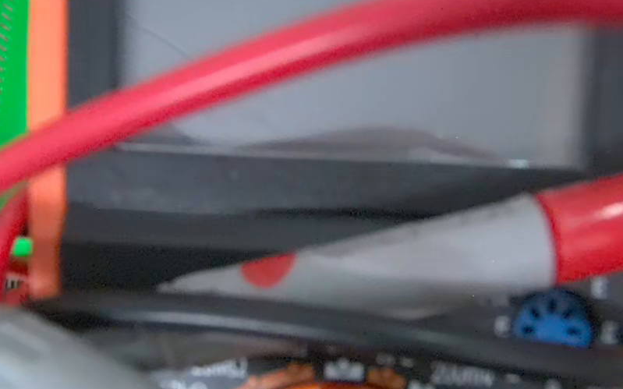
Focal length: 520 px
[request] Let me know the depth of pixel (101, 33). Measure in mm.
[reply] roughly 66 mm
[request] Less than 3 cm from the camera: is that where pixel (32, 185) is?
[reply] no
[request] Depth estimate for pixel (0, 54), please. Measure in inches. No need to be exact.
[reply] roughly 14 in
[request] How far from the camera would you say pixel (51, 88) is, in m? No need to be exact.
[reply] roughly 0.07 m
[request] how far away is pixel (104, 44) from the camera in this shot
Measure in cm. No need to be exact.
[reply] roughly 7 cm
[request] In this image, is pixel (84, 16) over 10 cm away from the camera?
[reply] no
